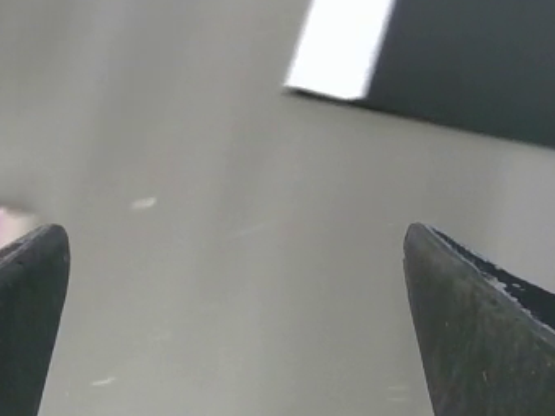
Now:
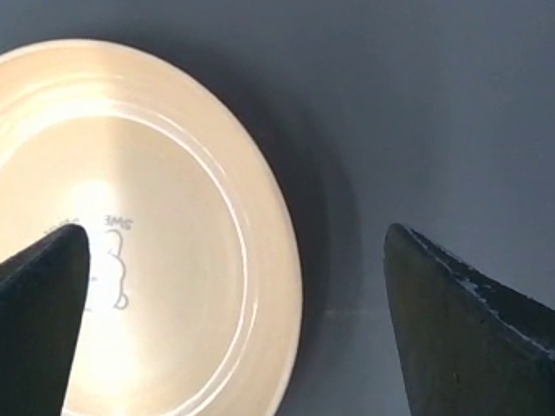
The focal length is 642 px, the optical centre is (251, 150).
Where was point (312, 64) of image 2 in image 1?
hidden
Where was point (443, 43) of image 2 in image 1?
out of view
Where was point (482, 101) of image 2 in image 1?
out of view
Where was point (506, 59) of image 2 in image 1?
out of view
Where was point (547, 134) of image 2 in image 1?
out of view
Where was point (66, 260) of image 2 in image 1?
on the gripper
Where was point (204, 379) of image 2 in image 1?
out of view
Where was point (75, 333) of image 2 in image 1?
on the gripper
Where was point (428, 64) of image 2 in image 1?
out of view
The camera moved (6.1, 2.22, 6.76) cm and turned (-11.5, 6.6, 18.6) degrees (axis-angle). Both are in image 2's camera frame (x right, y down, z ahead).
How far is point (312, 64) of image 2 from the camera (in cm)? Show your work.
Same point in image 1: hidden, so can't triangulate
Depth ≈ 25.9 cm
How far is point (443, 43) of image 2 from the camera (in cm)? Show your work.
Same point in image 1: out of view, so can't triangulate
Depth ≈ 24.4 cm
